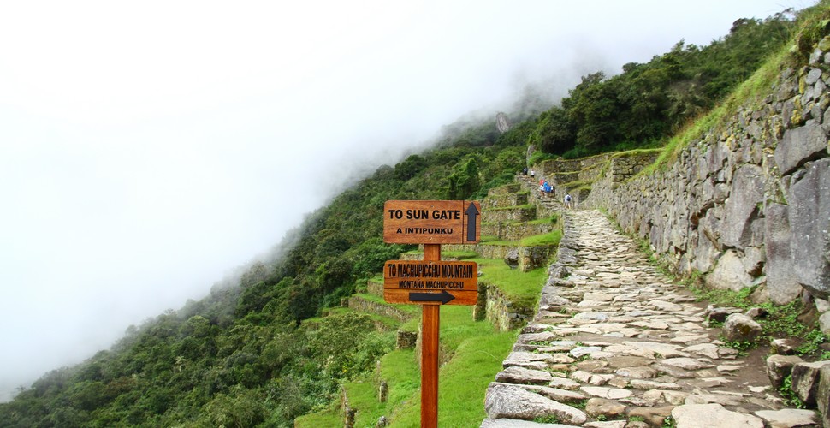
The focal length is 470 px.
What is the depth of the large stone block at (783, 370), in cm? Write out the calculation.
Endpoints: (765, 361), (803, 361)
Real size: about 21.5 cm
Size in pixels = 803 - 765 = 38 px
Distance = focal length * real size / size in pixels = 470 * 21.5 / 38 = 265.9 cm
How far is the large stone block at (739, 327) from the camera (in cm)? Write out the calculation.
Endpoints: (722, 328), (762, 328)
Real size: about 29.7 cm
Size in pixels = 762 - 722 = 40 px
Distance = focal length * real size / size in pixels = 470 * 29.7 / 40 = 349.0 cm
